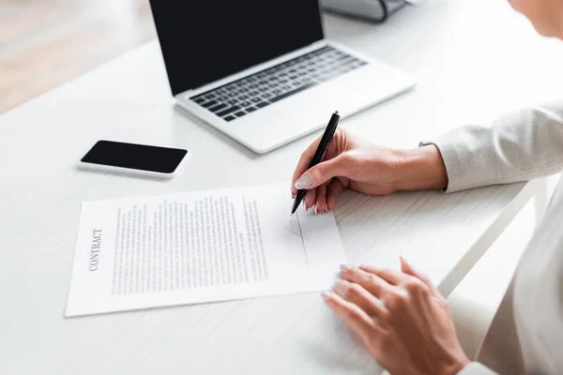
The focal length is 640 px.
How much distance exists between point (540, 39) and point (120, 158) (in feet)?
2.73

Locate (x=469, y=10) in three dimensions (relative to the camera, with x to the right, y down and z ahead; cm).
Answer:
(40, -38, 138)

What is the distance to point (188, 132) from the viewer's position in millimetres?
1027

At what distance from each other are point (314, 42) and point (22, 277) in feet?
2.30

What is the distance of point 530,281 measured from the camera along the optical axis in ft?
2.38

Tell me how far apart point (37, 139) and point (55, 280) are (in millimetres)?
350

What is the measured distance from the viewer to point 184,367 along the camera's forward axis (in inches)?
25.7

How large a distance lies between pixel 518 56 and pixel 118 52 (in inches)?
81.9

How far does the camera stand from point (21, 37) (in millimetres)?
3076

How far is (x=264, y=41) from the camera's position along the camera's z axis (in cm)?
115

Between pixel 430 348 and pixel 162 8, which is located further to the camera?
pixel 162 8

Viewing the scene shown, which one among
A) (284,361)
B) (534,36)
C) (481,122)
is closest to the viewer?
(284,361)

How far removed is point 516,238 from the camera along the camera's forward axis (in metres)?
1.72

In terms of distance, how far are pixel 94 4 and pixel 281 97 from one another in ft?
8.63

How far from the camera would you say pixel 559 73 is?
1.14 m

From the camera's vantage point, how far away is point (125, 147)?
985 millimetres

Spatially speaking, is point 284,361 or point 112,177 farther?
point 112,177

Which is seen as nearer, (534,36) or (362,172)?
(362,172)

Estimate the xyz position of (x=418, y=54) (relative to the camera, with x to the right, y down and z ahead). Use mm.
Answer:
(259, -252, 1224)

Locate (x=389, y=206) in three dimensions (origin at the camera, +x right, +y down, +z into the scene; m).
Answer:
(0.14, 0.03, 0.85)

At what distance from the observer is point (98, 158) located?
0.96 m

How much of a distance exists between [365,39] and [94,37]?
2081 mm

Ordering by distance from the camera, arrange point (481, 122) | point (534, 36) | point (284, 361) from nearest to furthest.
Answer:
point (284, 361)
point (481, 122)
point (534, 36)
